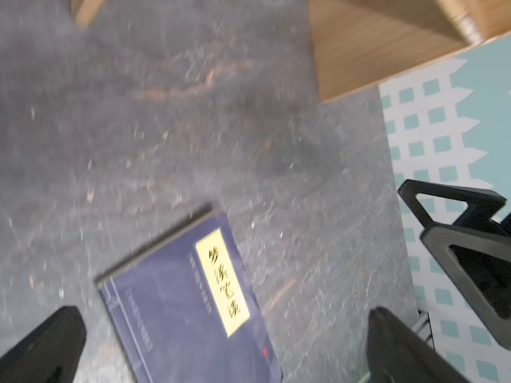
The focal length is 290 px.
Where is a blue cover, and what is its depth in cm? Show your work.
Location: (209, 377)
Edge pixels: (127, 357), (259, 309)
Span in the image = sqrt((259 - 127)^2 + (357 - 309)^2) = 140 px
Real span: about 13.5 cm
Depth = focal length * real span / span in the image = 290 * 13.5 / 140 = 28.0 cm
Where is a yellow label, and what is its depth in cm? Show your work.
Location: (212, 249)
Edge pixels: (207, 236), (238, 326)
Span in the image = sqrt((238 - 207)^2 + (326 - 236)^2) = 95 px
Real span: about 9.2 cm
Depth = focal length * real span / span in the image = 290 * 9.2 / 95 = 28.1 cm
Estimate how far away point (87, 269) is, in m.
0.224
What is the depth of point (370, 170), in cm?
57.7
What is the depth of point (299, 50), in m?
0.479
